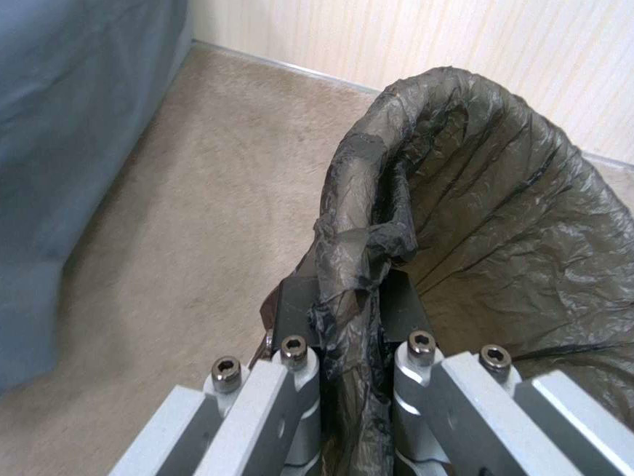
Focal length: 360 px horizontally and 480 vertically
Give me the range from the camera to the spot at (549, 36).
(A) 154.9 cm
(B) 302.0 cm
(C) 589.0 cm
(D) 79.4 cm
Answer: (D) 79.4 cm
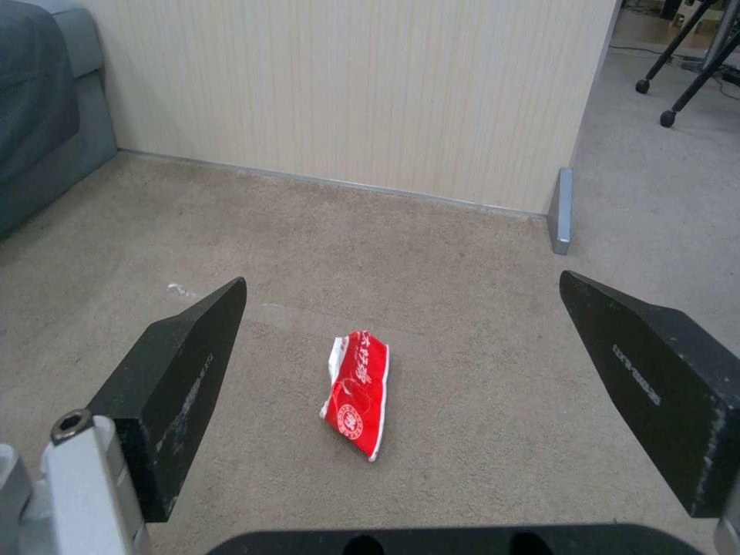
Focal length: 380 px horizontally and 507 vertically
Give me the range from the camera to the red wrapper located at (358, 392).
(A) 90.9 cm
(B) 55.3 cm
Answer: (B) 55.3 cm
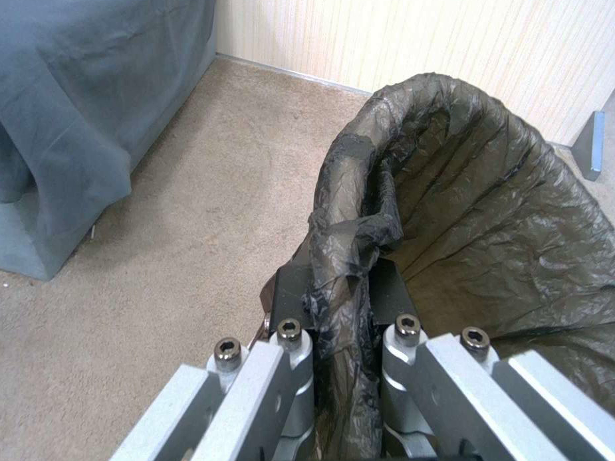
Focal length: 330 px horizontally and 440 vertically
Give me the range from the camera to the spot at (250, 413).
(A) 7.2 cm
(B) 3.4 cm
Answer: (A) 7.2 cm
